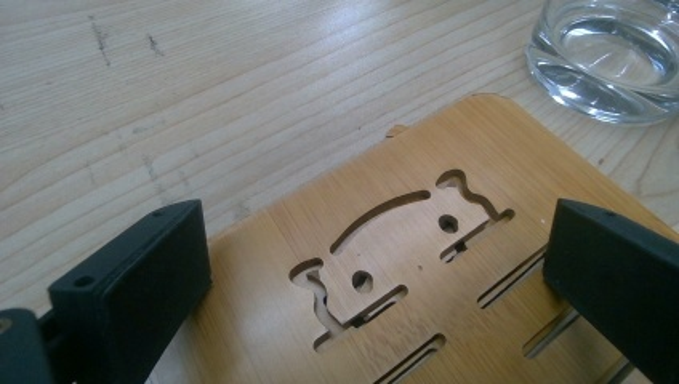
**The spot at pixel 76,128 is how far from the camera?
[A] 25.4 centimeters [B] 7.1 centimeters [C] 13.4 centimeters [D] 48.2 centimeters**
C

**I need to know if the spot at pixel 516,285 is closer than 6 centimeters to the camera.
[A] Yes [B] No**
B

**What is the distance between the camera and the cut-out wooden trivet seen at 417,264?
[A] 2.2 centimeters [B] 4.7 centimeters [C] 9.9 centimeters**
C

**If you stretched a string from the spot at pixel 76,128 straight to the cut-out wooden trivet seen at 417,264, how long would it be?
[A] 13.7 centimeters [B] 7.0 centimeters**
A

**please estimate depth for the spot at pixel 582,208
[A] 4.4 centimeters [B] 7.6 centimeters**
B

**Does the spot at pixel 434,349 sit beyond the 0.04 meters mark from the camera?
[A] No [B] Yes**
B

